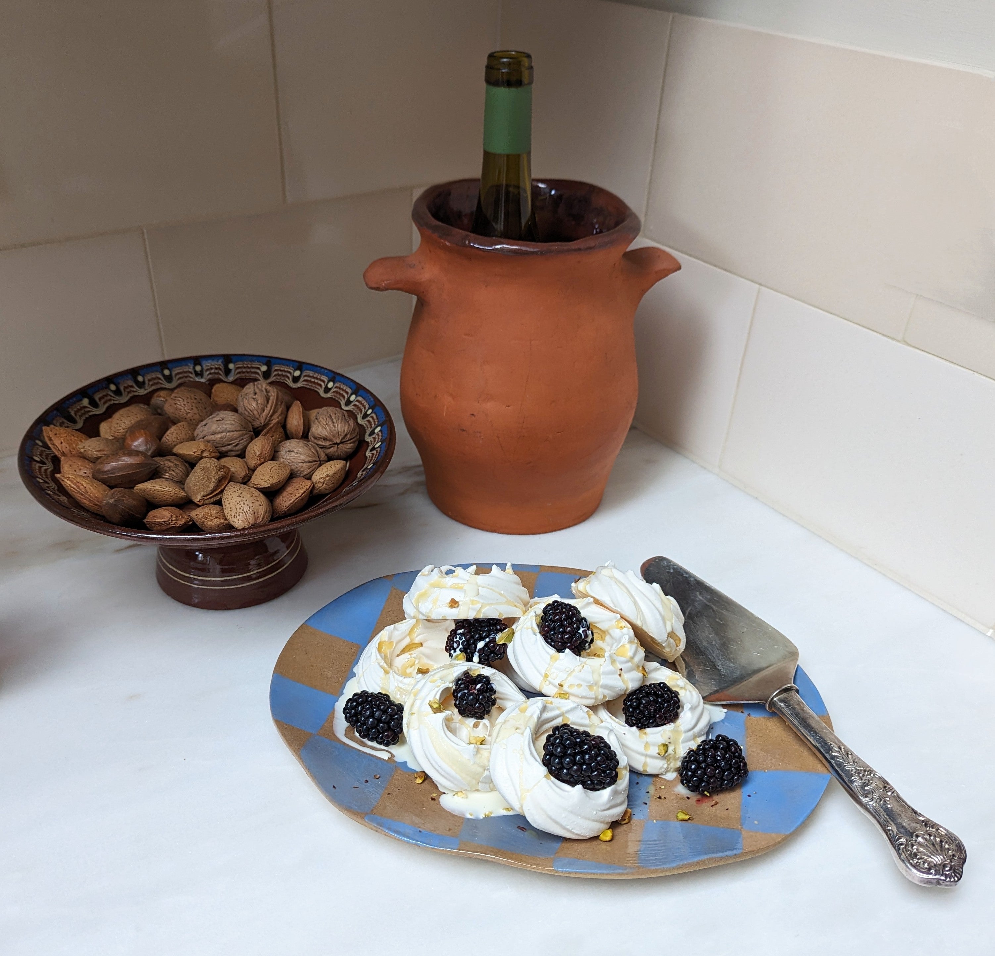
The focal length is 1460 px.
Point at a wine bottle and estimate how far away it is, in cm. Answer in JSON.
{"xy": [508, 149], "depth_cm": 87.8}
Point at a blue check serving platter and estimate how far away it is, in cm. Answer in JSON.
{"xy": [513, 836], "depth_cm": 73.3}
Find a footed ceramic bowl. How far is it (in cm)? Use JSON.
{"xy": [233, 549], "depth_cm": 86.4}
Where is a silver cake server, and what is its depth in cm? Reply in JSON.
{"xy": [767, 680], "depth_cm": 80.8}
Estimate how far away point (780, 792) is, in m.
0.758
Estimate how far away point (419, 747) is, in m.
0.755
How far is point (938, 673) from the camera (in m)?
0.862
